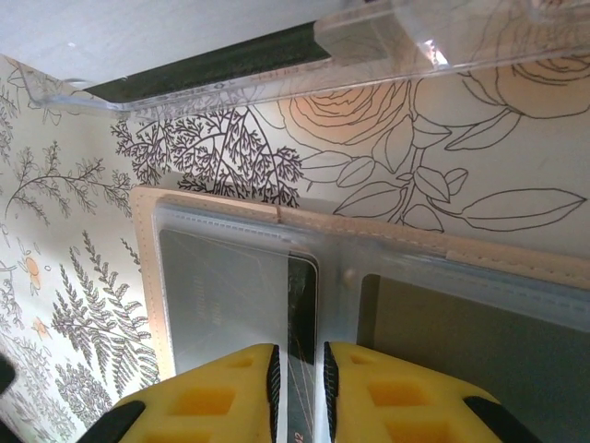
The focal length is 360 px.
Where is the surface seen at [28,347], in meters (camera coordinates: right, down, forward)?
(-0.183, 0.086, 0.242)

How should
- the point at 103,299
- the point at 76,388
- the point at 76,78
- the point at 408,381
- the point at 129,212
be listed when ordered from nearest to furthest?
the point at 408,381 < the point at 76,78 < the point at 129,212 < the point at 103,299 < the point at 76,388

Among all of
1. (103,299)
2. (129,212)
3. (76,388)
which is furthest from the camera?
(76,388)

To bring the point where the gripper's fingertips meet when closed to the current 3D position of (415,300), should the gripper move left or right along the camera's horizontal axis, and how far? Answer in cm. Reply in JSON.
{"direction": "right", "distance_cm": 2.4}

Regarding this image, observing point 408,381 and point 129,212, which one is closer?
point 408,381

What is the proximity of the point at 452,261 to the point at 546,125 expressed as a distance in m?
0.03

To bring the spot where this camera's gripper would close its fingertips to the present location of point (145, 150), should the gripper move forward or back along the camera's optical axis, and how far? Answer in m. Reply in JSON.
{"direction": "forward", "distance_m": 0.031}

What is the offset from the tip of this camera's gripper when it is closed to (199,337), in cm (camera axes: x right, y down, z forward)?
(-3.3, 0.2, 2.3)

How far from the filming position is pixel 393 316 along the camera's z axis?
3.17 inches

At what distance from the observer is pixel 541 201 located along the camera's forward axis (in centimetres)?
6.8

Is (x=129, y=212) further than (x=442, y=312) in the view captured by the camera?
Yes

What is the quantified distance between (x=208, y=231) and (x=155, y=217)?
23 mm

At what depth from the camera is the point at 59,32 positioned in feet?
0.24

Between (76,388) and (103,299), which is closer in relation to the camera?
(103,299)

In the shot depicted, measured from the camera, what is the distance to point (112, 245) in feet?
0.50

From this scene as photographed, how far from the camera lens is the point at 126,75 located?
0.290ft

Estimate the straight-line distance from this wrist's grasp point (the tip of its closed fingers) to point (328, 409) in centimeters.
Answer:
1.6

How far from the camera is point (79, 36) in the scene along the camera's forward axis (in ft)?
0.24

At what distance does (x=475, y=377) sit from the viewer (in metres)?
0.07

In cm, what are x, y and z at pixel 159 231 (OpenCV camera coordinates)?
(-4.3, 0.3, 11.3)

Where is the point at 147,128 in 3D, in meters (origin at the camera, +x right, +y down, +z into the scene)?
(-0.051, -0.031, 0.120)

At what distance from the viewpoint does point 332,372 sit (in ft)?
0.26

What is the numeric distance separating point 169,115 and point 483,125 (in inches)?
3.56

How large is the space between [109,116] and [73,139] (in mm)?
29

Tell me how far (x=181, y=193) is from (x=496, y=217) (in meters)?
0.09

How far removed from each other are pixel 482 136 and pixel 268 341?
7.4 cm

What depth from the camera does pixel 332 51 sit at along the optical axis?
0.07 m
